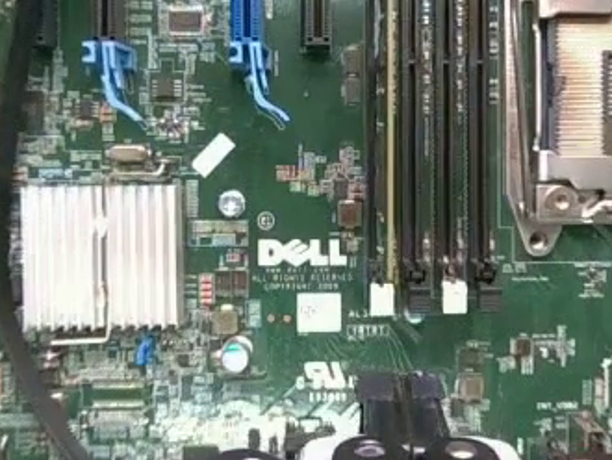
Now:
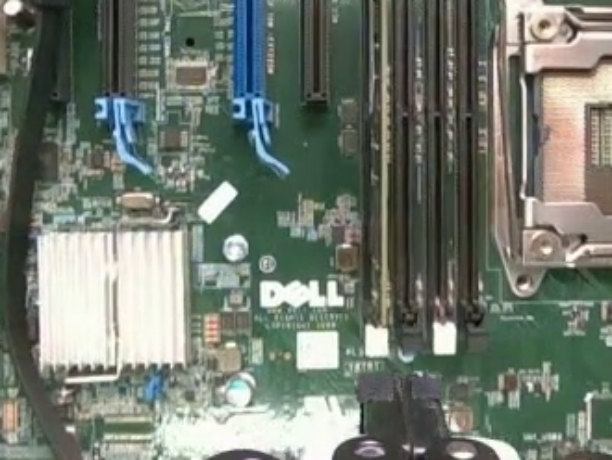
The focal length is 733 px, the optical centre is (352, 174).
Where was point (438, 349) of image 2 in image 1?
[448, 308]
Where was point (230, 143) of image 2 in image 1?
[227, 93]
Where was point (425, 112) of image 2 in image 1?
[433, 59]
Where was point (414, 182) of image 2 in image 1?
[421, 134]
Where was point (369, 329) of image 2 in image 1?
[375, 288]
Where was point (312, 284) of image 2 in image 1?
[313, 242]
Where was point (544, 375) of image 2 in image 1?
[559, 340]
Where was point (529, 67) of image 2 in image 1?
[543, 12]
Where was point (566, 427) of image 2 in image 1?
[582, 395]
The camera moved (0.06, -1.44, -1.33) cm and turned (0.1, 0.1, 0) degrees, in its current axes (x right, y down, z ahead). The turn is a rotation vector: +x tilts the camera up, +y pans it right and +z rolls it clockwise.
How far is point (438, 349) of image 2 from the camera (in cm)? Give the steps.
Match in image 1: (448, 308)
Lens distortion: small
Without the rotation = (448, 308) rotated by (-0.1, -0.1, 0) degrees = (447, 309)
Disparity in y = 309 - 349 = -40 px
Pixels from centre = 309 - 174 = 135 px
Depth = (focal length * move down - pixels from centre * move ahead) / disparity = (733 * (-1.44) - 135 * (-1.33)) / (-40) = (-1055.52 - (-179.55)) / (-40) = -875.97 / (-40) = 21.9 cm
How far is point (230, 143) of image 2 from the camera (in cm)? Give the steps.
Match in image 1: (227, 93)
Lens distortion: small
Without the rotation = (227, 93) rotated by (-0.1, -0.1, 0) degrees = (226, 94)
Disparity in y = 94 - 143 = -49 px
Pixels from centre = 94 - 174 = -80 px
Depth = (focal length * move down - pixels from centre * move ahead) / disparity = (733 * (-1.44) - (-80) * (-1.33)) / (-49) = (-1055.52 - 106.4) / (-49) = -1161.92 / (-49) = 23.7 cm
